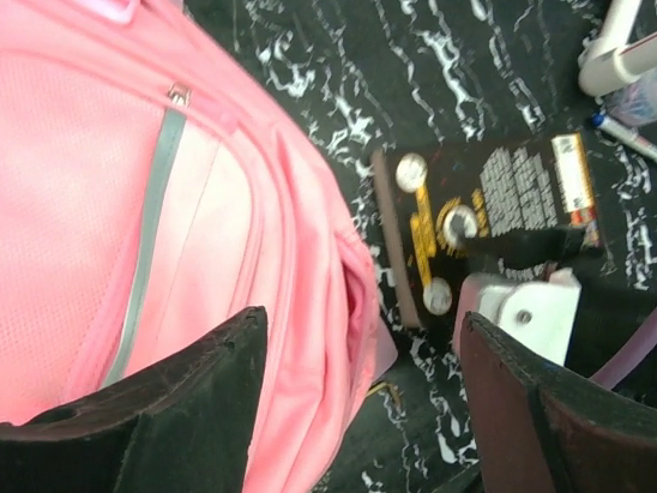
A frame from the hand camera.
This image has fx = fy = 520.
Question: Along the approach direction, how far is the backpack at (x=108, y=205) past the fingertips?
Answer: About 8.7 centimetres, forward only.

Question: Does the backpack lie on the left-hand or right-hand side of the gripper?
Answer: It's left for the backpack.

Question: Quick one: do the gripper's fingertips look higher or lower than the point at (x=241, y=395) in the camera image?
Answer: The gripper's fingertips are higher in the camera image.

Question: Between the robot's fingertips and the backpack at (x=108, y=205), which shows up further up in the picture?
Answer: In the picture, the backpack at (x=108, y=205) appears further up.

